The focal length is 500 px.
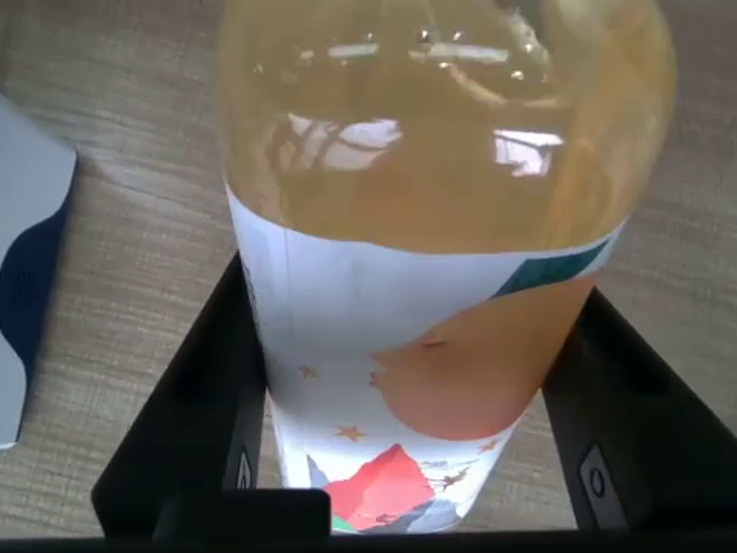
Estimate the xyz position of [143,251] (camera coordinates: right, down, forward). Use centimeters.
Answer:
(-9.0, -1.0, 19.7)

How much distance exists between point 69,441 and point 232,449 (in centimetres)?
14.3

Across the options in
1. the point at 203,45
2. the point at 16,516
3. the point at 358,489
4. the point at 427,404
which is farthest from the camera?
the point at 203,45

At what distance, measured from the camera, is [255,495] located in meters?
0.062

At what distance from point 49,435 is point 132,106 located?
0.439 ft

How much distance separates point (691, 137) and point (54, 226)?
277 millimetres

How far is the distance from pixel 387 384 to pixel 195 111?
172 mm

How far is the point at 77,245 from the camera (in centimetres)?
19.4

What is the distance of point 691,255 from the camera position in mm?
230

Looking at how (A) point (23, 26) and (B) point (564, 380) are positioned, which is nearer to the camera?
(B) point (564, 380)

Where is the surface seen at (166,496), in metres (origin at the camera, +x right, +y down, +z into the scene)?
(-0.027, 0.029, 0.066)

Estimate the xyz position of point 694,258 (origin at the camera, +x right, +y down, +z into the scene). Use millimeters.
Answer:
(146, -8, 230)

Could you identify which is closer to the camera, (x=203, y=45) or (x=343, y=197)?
(x=343, y=197)

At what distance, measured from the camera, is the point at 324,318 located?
75 millimetres

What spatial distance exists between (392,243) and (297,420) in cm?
5.1

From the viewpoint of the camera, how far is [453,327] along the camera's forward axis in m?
0.073

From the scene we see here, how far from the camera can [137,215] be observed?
199 millimetres

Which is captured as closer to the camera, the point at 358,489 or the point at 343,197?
the point at 343,197

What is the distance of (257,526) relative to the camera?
0.059m

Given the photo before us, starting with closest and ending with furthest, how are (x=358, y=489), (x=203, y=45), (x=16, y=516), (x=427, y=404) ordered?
(x=427, y=404)
(x=358, y=489)
(x=16, y=516)
(x=203, y=45)

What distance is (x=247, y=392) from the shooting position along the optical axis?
8.9cm

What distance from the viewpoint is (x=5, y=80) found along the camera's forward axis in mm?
200

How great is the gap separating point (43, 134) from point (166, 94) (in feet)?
0.185
